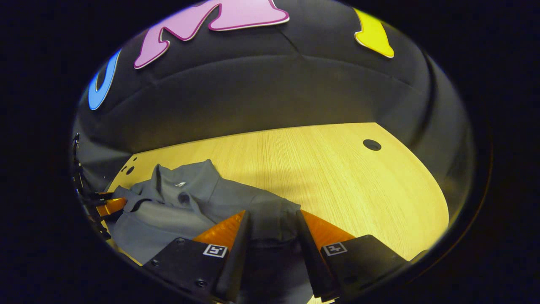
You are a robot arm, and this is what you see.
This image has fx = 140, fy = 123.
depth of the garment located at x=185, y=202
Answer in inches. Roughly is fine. It's about 8 in away.
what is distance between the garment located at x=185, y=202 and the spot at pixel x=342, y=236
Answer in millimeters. Estimated: 262 mm.
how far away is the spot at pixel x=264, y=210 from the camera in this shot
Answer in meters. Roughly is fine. The spot at pixel x=264, y=210 sits about 0.16 m away.
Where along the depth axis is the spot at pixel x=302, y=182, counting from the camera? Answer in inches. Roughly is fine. 9 in, roughly.
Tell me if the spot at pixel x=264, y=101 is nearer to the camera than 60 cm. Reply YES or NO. YES
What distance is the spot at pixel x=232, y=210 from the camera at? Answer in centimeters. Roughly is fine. About 19 cm.
